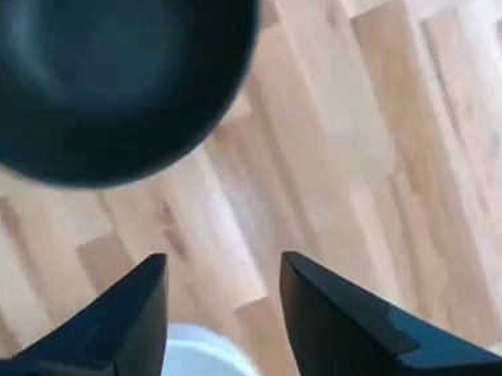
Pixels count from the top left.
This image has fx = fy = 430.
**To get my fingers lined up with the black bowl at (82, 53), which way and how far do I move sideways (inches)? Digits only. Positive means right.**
-3.2

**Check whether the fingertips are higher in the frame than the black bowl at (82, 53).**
no

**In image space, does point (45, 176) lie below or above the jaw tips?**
above

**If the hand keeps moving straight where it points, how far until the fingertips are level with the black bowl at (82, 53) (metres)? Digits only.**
0.205

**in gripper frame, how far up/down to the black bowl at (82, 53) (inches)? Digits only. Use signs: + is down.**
-1.8

